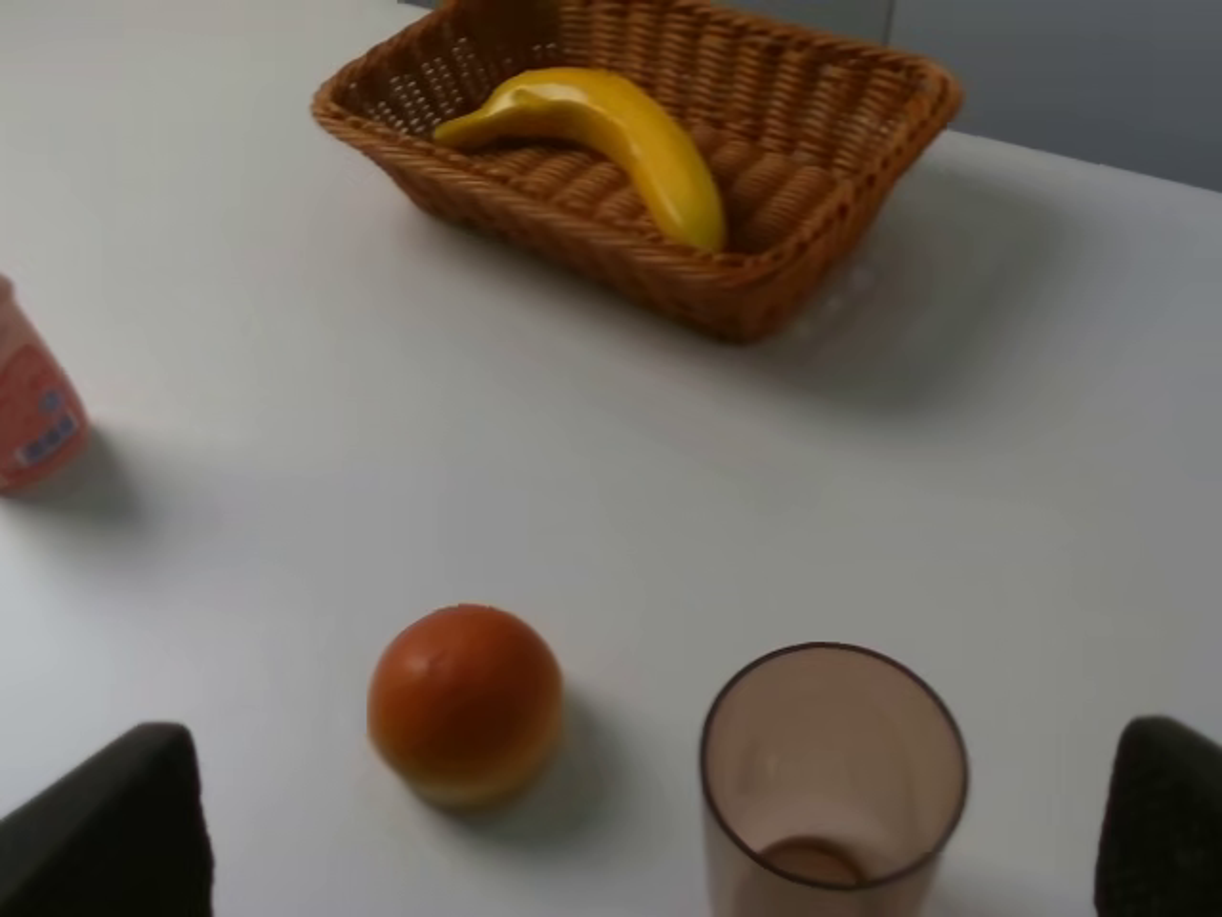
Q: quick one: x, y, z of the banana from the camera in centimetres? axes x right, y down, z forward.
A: (0.2, -17.3, 60.1)
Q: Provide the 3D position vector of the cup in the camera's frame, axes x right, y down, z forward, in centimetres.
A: (7.0, 9.8, 35.7)
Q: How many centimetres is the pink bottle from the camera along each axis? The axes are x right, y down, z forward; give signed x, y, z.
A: (-24.3, -2.4, 49.4)
